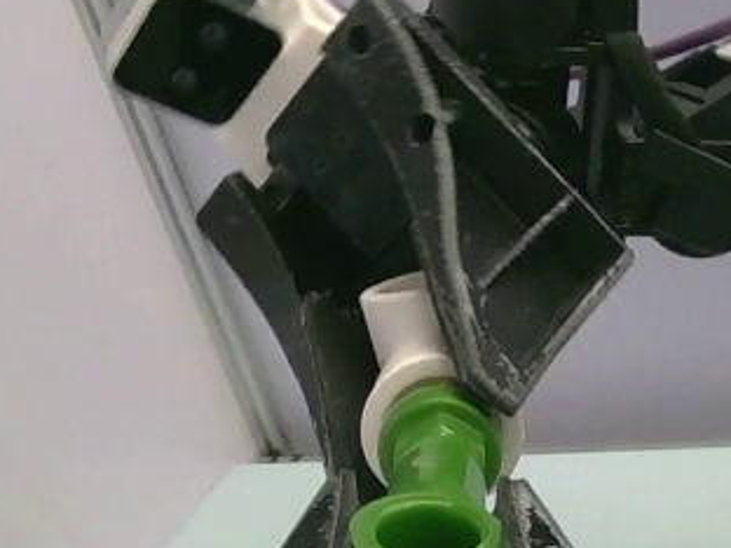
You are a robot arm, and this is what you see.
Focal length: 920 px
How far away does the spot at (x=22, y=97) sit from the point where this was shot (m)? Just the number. 0.853
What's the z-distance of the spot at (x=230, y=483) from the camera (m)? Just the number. 1.007
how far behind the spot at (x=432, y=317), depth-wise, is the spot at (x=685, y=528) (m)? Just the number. 0.488
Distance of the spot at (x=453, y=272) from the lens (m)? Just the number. 0.213
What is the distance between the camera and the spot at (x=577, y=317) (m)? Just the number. 0.230
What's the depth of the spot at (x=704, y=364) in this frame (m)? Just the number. 0.848
